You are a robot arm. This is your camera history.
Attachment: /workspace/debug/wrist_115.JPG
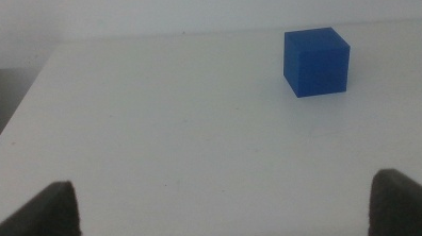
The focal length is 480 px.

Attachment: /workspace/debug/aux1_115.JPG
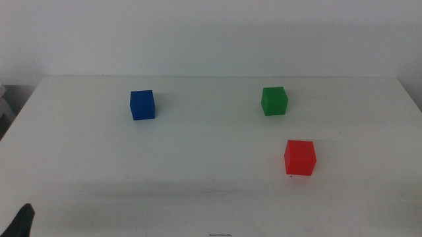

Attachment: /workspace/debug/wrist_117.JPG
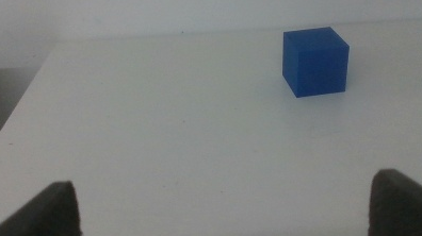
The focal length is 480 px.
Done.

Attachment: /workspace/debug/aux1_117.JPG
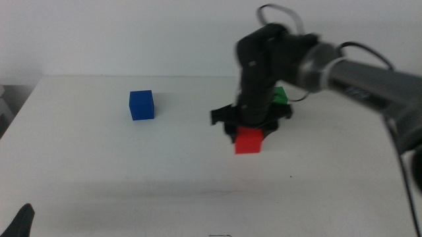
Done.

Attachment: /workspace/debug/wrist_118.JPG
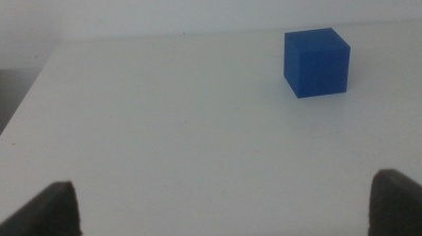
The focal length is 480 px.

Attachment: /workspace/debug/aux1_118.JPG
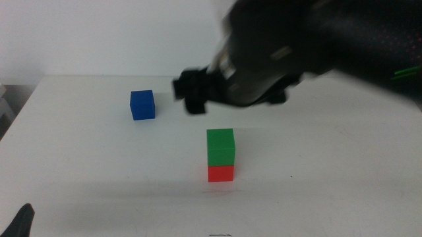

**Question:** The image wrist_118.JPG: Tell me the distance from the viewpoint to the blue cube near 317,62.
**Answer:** 0.466 m

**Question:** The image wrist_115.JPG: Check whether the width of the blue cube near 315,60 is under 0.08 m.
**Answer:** Yes

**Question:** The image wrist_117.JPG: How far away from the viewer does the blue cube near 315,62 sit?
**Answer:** 0.464 m

